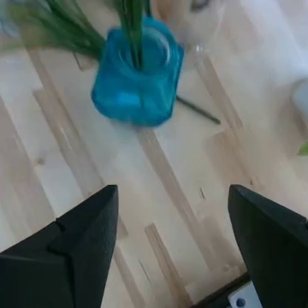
[INFO] the vase seen at x=137, y=72 z distance from camera (m): 0.204
[INFO] sensor-to-spot at pixel x=76, y=98 distance (m): 0.305
[INFO] distance from camera to the spot at pixel x=153, y=241 (m): 0.297
[INFO] the spot at pixel x=60, y=167 range from camera (m): 0.293
